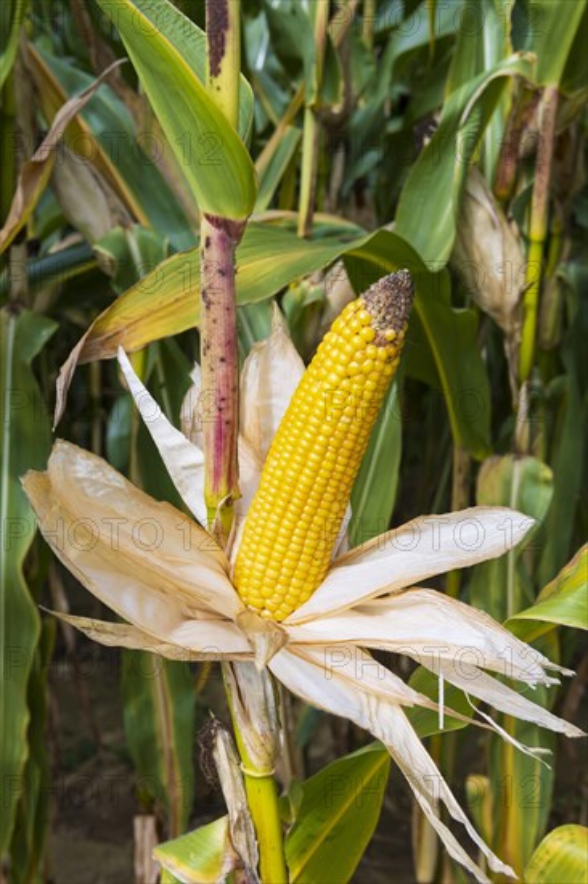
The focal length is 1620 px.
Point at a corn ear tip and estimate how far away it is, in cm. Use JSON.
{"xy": [391, 301], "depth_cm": 81.8}
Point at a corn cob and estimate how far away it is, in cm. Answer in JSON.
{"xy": [320, 450], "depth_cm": 83.9}
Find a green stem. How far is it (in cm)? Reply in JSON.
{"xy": [219, 370], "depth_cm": 81.3}
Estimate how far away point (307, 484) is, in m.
0.846
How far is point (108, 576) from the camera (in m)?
0.858
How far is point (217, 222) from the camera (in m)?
0.812
